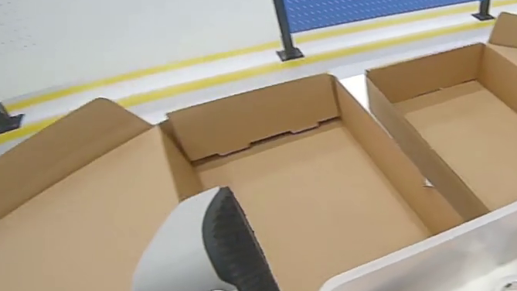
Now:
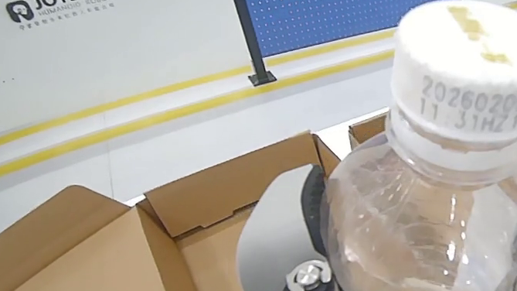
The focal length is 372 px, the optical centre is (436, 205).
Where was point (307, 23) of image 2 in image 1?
[337, 1]
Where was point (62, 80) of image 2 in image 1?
[98, 44]
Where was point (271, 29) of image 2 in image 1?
[301, 6]
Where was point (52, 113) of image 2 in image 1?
[87, 75]
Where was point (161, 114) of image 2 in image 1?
[191, 83]
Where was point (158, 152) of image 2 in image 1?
hidden
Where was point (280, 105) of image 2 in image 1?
hidden
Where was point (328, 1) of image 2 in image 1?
out of view
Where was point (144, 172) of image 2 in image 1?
hidden
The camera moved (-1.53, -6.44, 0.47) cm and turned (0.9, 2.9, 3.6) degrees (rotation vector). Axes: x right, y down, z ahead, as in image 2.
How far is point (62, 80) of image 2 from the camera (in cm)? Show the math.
In image 1: (98, 44)
Lens distortion: too large to triangulate
Estimated depth ≈ 167.3 cm
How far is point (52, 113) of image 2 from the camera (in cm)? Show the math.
In image 1: (87, 75)
Lens distortion: too large to triangulate
Estimated depth ≈ 172.9 cm
